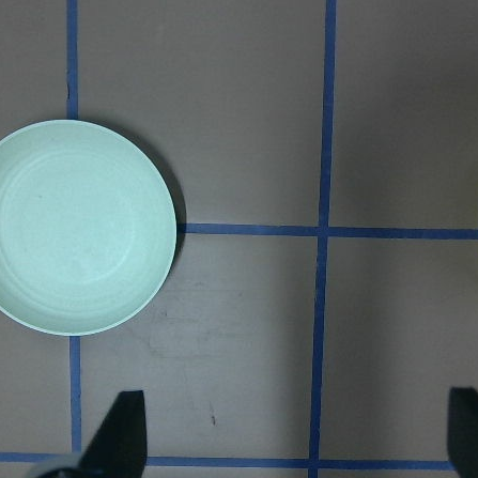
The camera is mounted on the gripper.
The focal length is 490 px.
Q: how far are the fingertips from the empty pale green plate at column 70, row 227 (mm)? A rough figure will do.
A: 380mm.
